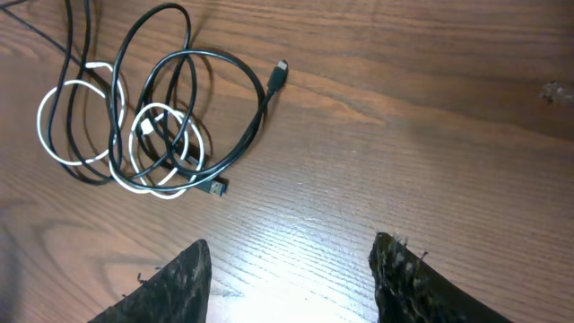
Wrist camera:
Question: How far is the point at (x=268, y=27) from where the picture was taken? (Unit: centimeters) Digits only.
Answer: 27.6

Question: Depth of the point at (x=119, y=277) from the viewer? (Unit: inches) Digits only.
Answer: 12.5

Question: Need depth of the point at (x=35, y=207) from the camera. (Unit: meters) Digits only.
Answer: 0.370

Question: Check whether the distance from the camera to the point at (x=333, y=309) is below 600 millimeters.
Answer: yes

